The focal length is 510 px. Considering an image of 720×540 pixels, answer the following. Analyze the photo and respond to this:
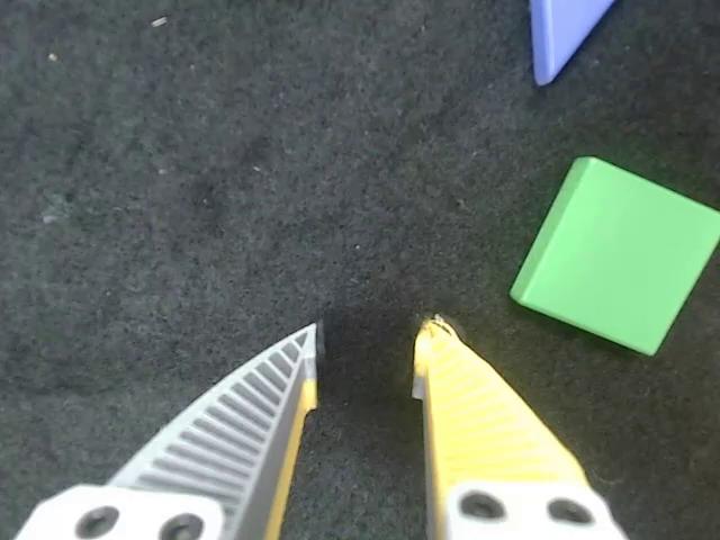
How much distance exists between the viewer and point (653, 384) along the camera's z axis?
0.141 meters

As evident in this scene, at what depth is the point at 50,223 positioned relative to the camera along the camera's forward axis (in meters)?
0.142

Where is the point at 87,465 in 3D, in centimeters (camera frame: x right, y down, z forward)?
(-7.9, 6.1, 15.6)

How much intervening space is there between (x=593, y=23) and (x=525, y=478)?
0.338 ft

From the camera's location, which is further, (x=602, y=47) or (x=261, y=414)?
(x=602, y=47)

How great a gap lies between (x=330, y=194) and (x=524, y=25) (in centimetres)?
6.3

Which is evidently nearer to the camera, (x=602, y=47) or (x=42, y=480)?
(x=602, y=47)

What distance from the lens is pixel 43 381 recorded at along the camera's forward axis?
0.497 ft

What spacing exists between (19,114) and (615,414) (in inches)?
7.14

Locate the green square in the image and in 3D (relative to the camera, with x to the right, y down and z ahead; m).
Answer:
[620,253], at (0.067, -0.003, 0.126)

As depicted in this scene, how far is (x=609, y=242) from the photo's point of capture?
0.411 feet

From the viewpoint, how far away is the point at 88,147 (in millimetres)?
136

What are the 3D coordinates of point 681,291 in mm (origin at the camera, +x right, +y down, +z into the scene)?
(83, 7, 127)

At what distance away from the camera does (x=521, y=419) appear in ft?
0.294

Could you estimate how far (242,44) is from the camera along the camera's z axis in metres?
0.129

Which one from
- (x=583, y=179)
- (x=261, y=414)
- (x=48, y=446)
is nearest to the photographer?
(x=261, y=414)

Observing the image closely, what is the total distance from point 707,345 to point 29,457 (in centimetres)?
19.8

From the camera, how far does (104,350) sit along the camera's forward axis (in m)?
0.149
